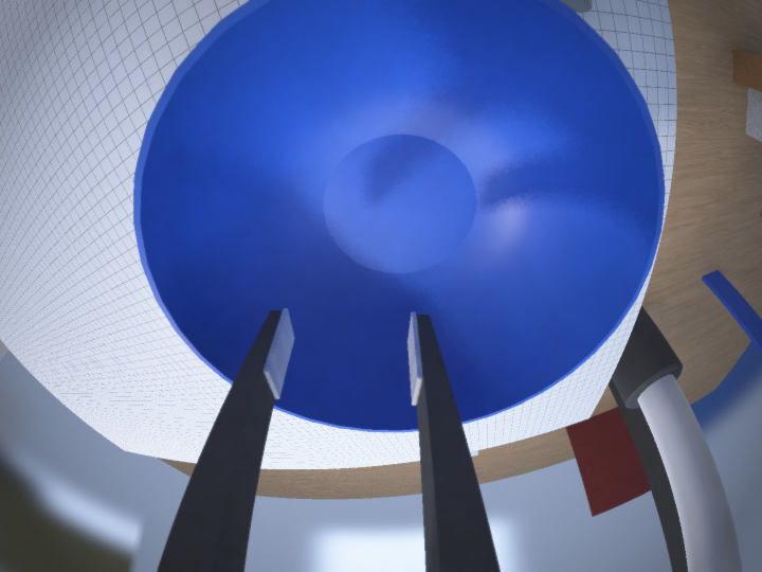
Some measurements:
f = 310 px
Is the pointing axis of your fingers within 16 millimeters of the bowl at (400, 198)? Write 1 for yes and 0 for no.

0

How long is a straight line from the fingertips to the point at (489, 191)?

89 millimeters

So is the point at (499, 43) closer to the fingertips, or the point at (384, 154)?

The point at (384, 154)

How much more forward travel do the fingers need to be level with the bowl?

54 millimeters

